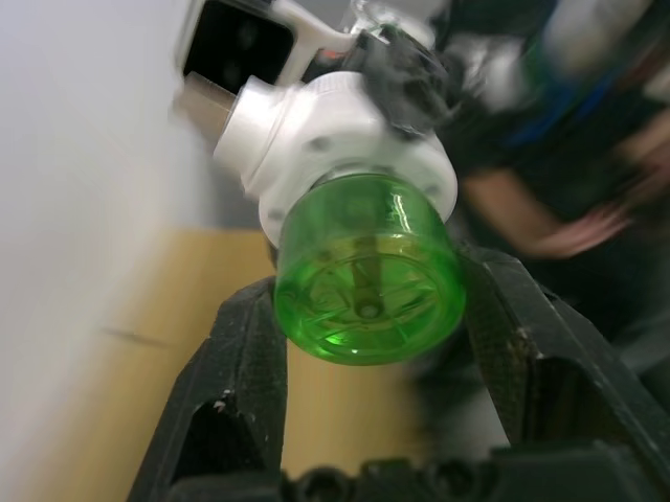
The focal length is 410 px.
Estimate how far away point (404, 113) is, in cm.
10.8
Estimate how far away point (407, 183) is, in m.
0.11
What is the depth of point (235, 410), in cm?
6.2
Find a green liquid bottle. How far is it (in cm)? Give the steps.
Pixel: (369, 292)
Opposite edges: (370, 175), (370, 364)
Size in pixels = 364 - 175 = 189 px
Actual size: about 4.7 cm
Depth = focal length * actual size / size in pixels = 410 * 4.7 / 189 = 10.2 cm
